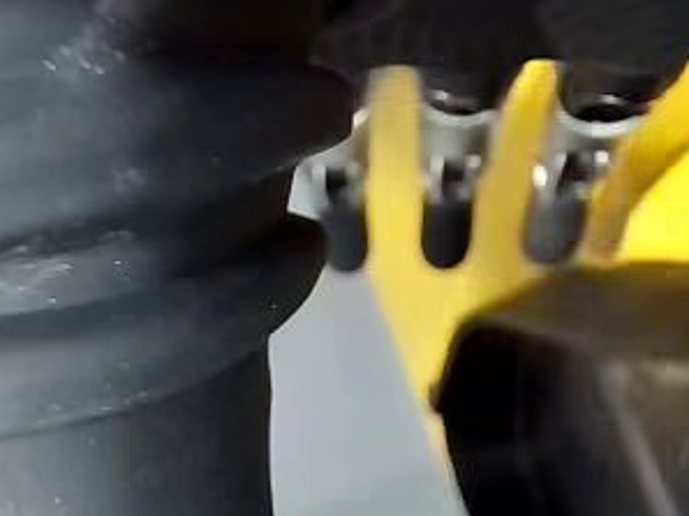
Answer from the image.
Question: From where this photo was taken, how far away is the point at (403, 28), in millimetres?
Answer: 84 millimetres

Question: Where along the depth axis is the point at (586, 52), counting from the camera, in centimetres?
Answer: 9.0 centimetres

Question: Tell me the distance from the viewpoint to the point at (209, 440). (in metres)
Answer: 0.067 metres

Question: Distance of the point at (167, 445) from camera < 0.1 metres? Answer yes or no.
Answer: yes

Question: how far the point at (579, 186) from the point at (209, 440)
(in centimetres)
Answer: 10.4 centimetres

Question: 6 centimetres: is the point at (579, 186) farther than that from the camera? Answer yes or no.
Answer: yes

